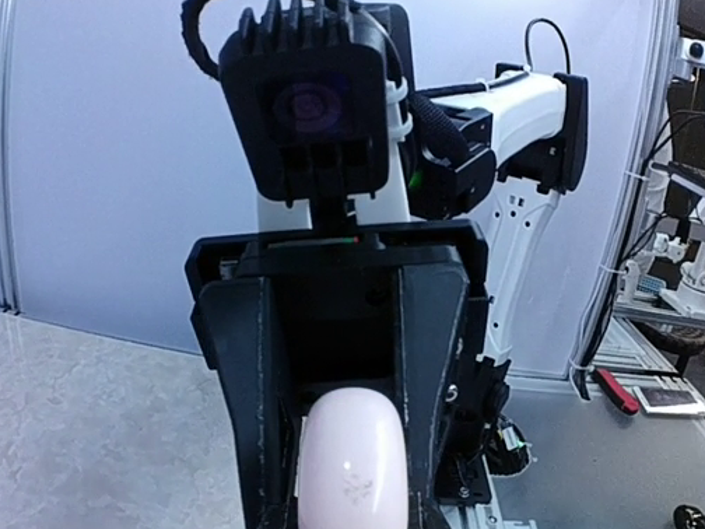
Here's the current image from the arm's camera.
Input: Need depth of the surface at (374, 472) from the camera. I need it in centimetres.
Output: Roughly 7.6 cm from the viewpoint.
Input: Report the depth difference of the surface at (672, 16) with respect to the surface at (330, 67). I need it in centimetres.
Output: 47.1 cm more distance.
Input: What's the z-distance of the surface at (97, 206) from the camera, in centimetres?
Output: Looks like 71.4 cm.
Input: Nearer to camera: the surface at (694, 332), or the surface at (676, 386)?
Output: Pretty sure it's the surface at (676, 386).
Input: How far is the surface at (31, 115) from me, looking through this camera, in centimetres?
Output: Looks like 66.6 cm.
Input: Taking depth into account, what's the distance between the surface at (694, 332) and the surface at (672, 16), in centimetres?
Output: Estimated: 126.0 cm.
